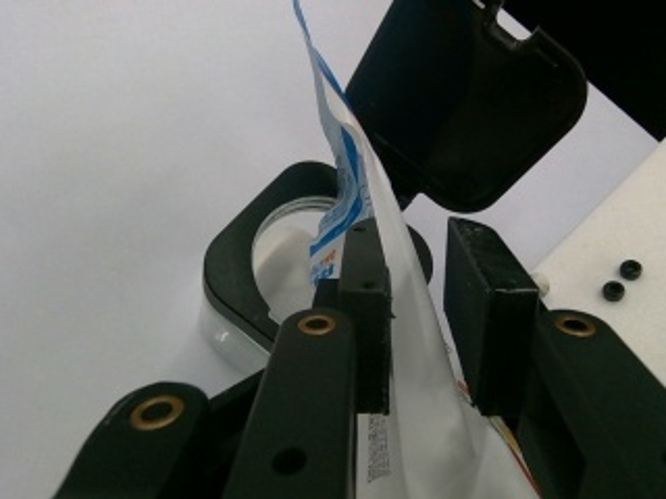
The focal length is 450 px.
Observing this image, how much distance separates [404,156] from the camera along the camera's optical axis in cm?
18.1

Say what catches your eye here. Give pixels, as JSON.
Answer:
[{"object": "small round black-rimmed clear container", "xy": [275, 250]}]

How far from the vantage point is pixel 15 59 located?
262 millimetres

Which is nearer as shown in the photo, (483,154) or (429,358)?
(429,358)

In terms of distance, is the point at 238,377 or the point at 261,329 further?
the point at 238,377

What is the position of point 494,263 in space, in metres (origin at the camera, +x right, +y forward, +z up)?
(0.031, 0.085, -0.003)

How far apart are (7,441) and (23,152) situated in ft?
0.453

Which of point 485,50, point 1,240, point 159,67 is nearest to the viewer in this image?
point 485,50

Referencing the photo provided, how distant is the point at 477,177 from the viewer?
169 millimetres

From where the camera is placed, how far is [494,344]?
0.255ft

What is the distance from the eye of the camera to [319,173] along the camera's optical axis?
7.32 inches

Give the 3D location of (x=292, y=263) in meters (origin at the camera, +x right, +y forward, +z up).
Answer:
(-0.021, 0.249, -0.007)

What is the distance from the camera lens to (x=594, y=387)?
5.7cm

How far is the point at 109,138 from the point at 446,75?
0.192 meters

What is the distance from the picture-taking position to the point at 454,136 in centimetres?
16.5

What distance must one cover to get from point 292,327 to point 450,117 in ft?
0.386

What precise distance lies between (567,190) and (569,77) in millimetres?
236

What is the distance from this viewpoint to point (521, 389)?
0.079 m
